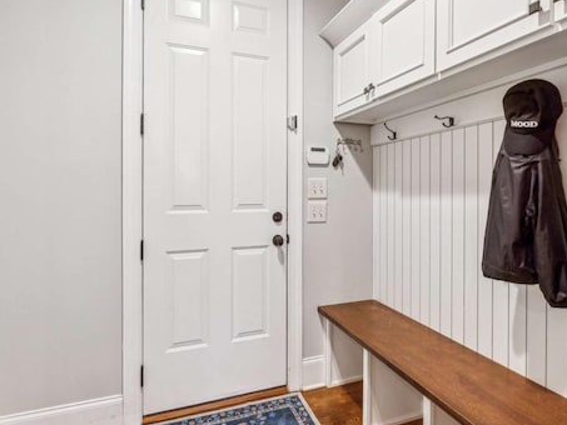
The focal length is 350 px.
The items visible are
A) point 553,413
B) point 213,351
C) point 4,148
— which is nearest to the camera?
point 553,413

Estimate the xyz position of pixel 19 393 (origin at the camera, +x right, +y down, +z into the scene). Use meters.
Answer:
(-1.27, 0.87, 1.77)

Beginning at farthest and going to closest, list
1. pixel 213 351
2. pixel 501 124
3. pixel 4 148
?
pixel 213 351 → pixel 4 148 → pixel 501 124

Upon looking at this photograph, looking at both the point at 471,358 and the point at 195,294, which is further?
the point at 195,294

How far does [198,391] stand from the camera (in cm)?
205

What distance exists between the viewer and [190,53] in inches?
78.7

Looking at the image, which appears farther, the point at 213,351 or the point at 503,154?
the point at 213,351

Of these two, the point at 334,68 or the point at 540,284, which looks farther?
the point at 334,68

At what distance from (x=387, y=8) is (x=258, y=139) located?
96 cm

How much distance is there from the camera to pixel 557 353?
1248mm

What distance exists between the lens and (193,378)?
6.70 feet

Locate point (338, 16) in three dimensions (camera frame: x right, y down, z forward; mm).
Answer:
(317, -1113, 1990)

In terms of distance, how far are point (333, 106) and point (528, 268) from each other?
1.49 meters

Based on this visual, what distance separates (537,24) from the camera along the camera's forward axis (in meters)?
1.02

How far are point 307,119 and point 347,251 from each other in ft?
2.96

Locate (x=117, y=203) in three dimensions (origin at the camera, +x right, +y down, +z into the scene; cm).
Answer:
(-86, -5, 189)

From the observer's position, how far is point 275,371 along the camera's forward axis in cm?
220

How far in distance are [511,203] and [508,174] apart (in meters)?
0.11

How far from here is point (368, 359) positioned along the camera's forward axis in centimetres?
176

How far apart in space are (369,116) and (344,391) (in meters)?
1.72

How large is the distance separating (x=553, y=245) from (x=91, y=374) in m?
2.14

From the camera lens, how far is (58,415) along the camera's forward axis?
1807 mm

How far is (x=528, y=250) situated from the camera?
3.96 ft
